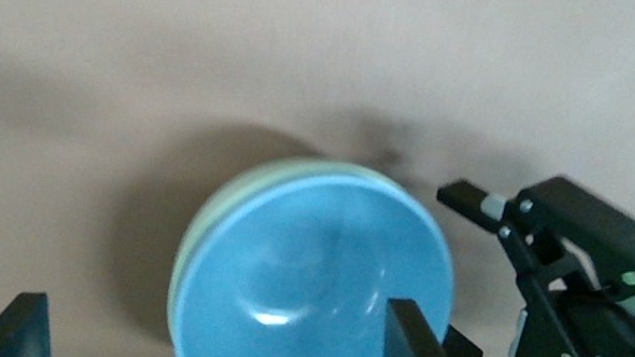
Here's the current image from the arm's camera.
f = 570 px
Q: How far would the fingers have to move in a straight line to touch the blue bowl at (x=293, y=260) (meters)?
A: 0.151
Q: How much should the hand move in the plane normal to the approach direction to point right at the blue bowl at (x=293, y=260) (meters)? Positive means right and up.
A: (0.032, -0.031)
